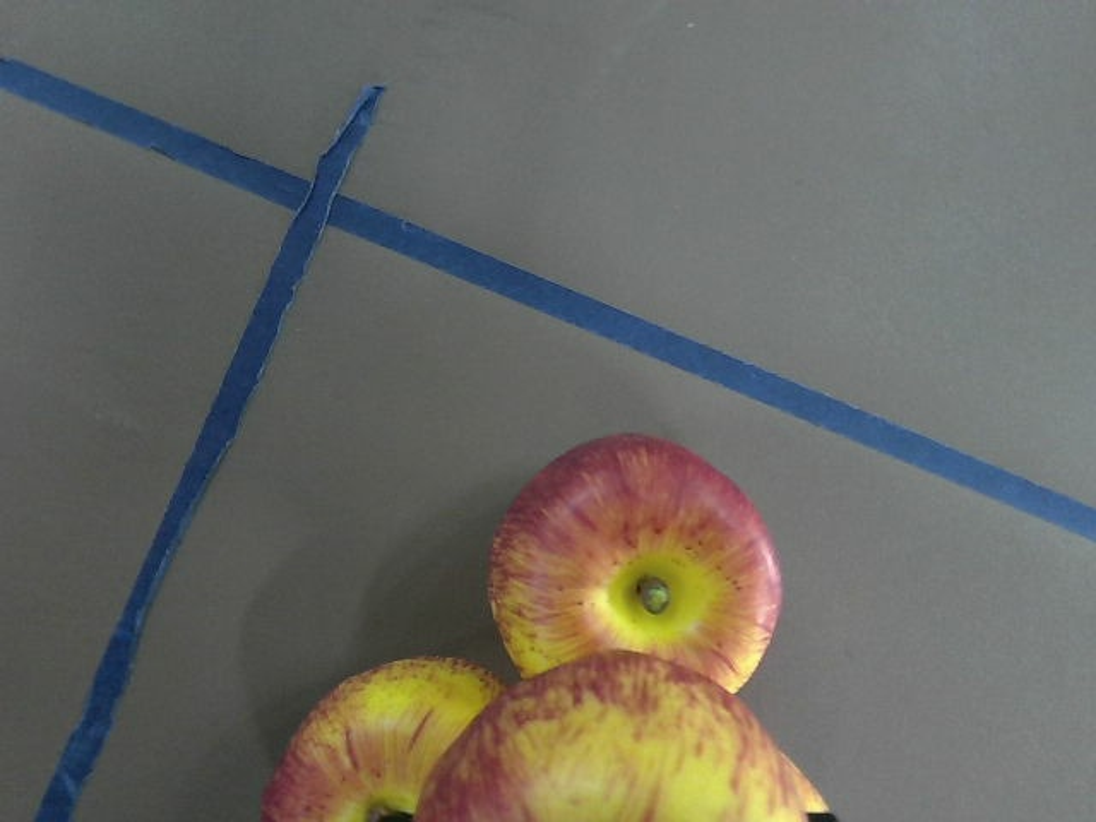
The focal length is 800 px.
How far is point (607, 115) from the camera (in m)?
0.24
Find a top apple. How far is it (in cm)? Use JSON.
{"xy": [617, 744], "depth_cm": 13.2}
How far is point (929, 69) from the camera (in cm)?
25.6
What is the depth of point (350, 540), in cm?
23.3
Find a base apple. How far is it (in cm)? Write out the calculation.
Position in the image: (637, 562)
Endpoints: (491, 548), (778, 570)
Apparent size = sqrt((778 - 491)^2 + (570 - 548)^2) = 288 px
Actual size: about 7.5 cm
Depth = focal length * actual size / apparent size = 800 * 7.5 / 288 = 20.8 cm
